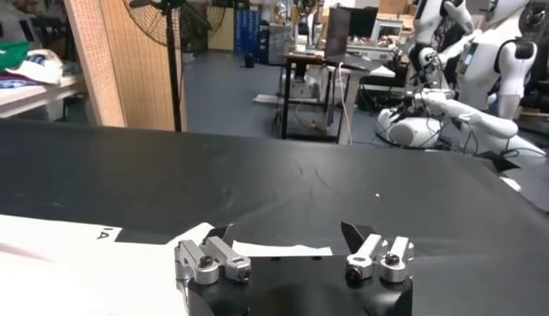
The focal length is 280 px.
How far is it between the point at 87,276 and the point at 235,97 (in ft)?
11.810

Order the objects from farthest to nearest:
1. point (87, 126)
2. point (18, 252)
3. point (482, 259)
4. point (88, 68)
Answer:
point (88, 68) → point (87, 126) → point (482, 259) → point (18, 252)

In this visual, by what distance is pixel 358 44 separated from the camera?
3273mm

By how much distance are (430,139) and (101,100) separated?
2.503 meters

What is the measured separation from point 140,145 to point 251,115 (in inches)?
104.19

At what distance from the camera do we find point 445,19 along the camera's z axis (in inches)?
92.81

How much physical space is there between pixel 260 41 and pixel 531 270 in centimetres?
653.1

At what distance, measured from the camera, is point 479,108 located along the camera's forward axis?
1558 millimetres

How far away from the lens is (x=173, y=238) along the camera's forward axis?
34.1 cm

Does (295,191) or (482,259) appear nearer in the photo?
(482,259)

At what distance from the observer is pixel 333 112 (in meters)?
3.440

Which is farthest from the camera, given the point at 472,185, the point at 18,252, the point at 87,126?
the point at 87,126

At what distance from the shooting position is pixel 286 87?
2.265 metres

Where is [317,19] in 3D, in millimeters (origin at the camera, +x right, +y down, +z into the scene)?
(559, -1907, 3752)

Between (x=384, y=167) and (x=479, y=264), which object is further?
(x=384, y=167)

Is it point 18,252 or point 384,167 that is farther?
point 384,167

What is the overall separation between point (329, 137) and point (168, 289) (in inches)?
98.43

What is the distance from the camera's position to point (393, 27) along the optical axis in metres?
4.568

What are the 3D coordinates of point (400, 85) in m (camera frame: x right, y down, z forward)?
(1.716, -1.059, 3.879)

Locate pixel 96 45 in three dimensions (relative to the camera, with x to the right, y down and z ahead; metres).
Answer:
(-0.708, -0.462, 1.103)

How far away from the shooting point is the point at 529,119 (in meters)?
3.641

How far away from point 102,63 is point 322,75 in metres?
2.953

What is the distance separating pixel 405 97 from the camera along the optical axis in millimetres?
1437
